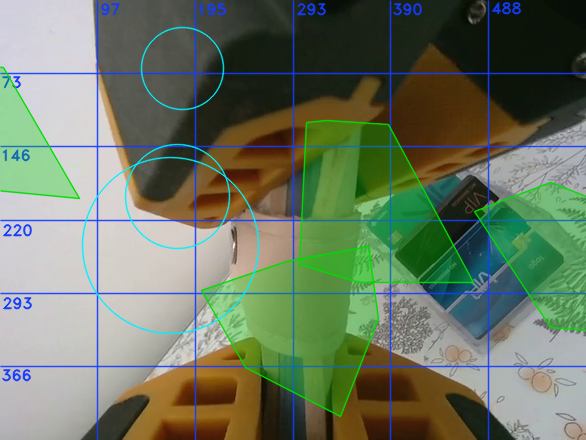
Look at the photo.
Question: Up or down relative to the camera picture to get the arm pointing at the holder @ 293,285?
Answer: up

